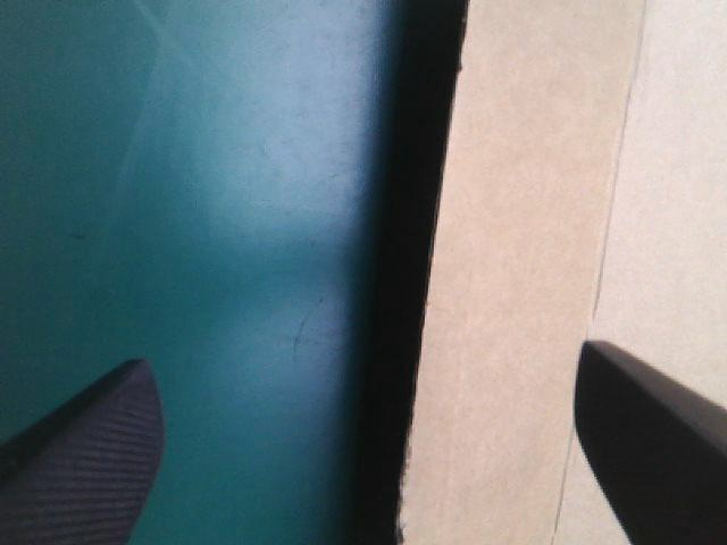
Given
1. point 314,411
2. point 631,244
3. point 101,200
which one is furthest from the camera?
point 631,244

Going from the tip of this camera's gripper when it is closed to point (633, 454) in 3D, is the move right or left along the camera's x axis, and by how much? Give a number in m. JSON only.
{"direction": "right", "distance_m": 0.046}

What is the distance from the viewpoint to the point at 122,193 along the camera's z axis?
0.583 ft

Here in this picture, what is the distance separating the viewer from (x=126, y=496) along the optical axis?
0.342 feet

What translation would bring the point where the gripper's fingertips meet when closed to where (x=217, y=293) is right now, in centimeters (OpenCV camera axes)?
(-5.0, -1.5, 7.0)

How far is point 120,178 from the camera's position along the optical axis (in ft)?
0.581

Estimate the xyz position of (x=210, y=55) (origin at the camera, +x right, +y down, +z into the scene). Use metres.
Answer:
(-0.047, -0.060, 0.180)

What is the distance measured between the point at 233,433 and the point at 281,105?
11.5 centimetres

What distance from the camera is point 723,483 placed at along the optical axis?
7.5 centimetres

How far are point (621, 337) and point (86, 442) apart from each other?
21.6 cm

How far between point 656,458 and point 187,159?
0.150 meters

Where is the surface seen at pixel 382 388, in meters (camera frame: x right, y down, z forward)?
(0.008, 0.055, 0.212)

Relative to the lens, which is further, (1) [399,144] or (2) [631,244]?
(2) [631,244]

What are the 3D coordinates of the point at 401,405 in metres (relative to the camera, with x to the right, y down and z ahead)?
(0.016, 0.062, 0.215)

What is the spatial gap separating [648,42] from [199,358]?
0.687 ft

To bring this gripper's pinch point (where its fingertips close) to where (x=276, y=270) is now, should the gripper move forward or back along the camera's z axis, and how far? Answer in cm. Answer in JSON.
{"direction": "forward", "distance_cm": 7.5}

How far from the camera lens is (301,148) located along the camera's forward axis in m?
0.192

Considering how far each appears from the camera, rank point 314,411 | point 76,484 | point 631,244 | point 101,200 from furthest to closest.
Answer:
point 631,244
point 314,411
point 101,200
point 76,484

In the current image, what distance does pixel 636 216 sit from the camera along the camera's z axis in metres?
0.235

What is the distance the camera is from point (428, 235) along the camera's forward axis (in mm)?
208

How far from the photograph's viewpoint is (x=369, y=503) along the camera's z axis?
0.217m

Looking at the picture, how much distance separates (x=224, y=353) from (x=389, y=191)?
0.081 metres

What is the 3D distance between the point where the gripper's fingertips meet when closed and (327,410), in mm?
93

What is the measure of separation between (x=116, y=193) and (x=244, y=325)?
0.060 metres

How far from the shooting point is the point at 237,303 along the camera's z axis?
0.193 m

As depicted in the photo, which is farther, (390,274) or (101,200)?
(390,274)

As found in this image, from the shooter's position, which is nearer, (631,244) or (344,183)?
(344,183)
